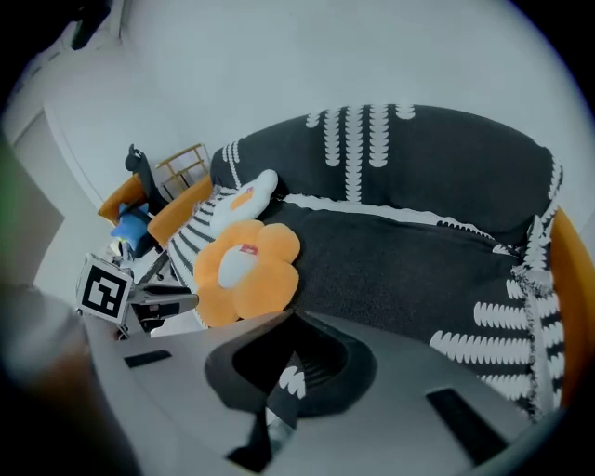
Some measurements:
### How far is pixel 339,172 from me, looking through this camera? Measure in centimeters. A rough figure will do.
38 cm

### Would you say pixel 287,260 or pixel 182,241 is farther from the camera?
Pixel 182,241

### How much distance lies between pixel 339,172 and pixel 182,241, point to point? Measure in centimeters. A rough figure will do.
77 cm

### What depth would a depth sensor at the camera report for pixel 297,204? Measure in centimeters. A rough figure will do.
52 cm

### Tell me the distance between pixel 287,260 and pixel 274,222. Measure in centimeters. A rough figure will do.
20 cm

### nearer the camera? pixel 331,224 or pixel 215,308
Pixel 215,308

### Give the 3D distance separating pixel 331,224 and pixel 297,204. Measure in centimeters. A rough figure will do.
19 cm

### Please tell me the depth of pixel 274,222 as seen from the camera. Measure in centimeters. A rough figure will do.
46 cm

